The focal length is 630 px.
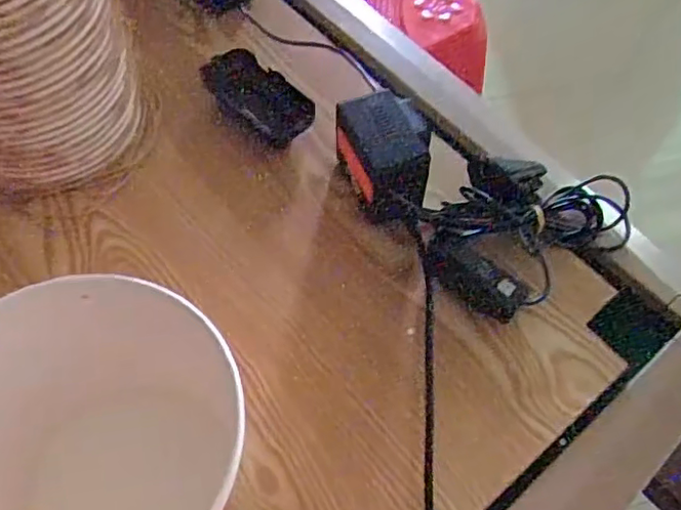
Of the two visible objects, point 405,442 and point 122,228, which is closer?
point 405,442

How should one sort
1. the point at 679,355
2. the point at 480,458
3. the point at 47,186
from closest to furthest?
the point at 480,458, the point at 679,355, the point at 47,186

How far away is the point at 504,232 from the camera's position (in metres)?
0.474

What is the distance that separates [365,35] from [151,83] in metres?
0.216

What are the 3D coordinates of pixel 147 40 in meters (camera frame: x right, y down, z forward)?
(-0.181, -0.201, 0.591)

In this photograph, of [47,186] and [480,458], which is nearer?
[480,458]

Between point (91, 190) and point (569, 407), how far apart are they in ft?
1.319

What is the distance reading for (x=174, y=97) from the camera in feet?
1.848

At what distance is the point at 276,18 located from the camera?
61.5 cm

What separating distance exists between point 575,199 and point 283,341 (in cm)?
26.4

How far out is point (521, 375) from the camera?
0.447 metres

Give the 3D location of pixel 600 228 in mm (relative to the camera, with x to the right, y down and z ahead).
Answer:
(221, -22, 536)

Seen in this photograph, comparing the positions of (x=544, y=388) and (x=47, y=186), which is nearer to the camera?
(x=544, y=388)

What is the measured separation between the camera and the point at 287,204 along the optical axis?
1.722ft

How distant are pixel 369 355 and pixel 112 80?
0.958 feet

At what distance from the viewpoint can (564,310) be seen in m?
0.471

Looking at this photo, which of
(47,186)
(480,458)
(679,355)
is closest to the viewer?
(480,458)

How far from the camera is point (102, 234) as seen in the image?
19.53 inches

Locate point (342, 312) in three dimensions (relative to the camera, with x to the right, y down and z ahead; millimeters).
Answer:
(1, 44, 475)

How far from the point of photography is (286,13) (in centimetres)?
61.8

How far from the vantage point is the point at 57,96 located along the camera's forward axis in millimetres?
465

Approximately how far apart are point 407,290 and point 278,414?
133 mm

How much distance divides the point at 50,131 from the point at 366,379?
0.990 feet
